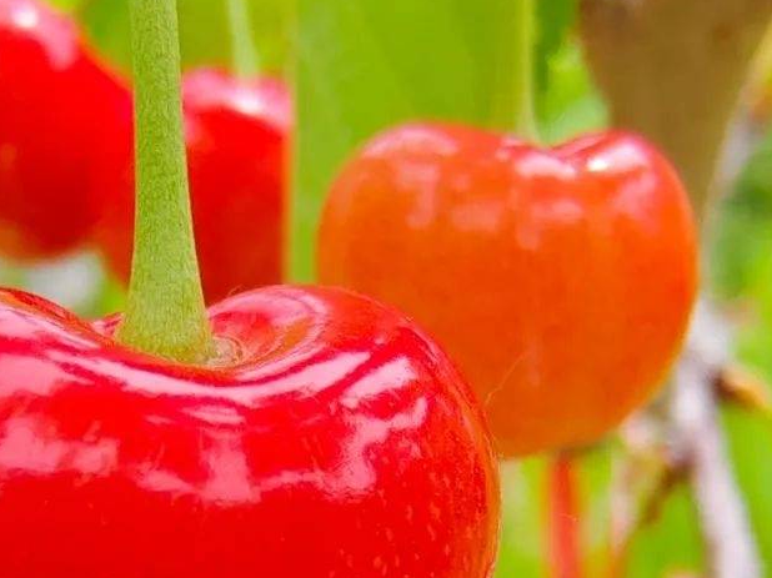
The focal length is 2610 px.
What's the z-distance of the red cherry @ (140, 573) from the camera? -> 102mm
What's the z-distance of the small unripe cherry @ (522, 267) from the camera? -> 130mm
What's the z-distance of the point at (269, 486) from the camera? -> 104mm
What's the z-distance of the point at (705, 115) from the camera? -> 172mm
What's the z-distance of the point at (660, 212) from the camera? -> 133mm
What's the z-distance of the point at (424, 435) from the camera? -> 107mm
